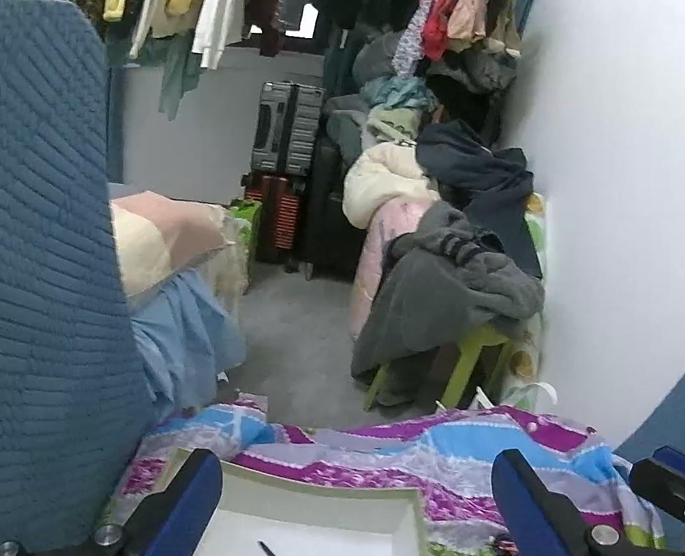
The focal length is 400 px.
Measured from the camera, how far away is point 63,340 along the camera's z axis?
0.927 feet

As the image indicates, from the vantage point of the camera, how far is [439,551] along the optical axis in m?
0.363

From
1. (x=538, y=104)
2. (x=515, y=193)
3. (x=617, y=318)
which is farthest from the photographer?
(x=538, y=104)

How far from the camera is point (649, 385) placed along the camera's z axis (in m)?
0.557

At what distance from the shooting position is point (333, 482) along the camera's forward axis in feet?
1.376

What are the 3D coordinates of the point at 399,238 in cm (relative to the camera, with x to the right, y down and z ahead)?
(15.5, -10.9, 109.0)

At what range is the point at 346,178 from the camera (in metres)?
1.609

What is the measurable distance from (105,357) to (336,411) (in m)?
0.879

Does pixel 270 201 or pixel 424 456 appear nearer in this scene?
pixel 424 456

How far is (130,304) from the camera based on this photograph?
0.438 metres

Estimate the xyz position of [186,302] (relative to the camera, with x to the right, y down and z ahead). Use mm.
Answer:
(-249, 34, 605)

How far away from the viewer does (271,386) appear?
1.189 metres

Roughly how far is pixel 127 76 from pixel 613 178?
2.497 m

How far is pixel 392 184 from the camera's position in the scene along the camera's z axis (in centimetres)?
127.5

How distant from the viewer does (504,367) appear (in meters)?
0.998

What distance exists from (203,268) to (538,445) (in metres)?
0.649

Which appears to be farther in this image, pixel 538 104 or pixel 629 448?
pixel 538 104

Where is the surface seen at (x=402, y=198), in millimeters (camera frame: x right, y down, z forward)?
(184, -252, 1219)

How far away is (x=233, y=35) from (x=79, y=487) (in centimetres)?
139.5

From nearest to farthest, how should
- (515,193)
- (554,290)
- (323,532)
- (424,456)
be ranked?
(323,532), (424,456), (554,290), (515,193)

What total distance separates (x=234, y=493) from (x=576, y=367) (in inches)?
32.30

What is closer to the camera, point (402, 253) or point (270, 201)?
point (402, 253)

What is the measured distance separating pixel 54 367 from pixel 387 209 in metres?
1.097
